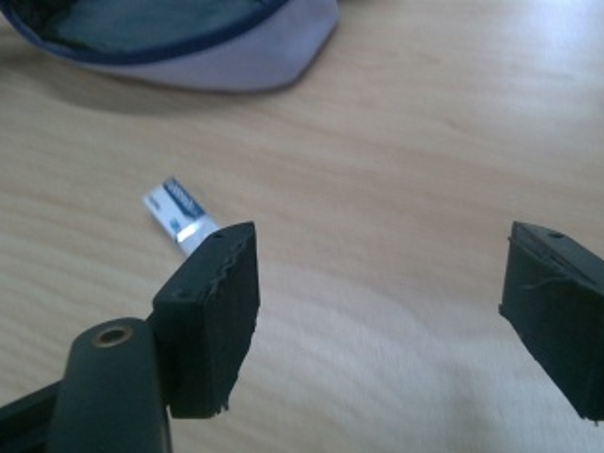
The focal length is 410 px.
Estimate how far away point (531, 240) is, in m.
0.09
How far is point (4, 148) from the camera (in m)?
0.23
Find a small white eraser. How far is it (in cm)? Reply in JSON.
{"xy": [187, 223], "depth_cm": 17.3}
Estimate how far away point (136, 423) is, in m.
0.05
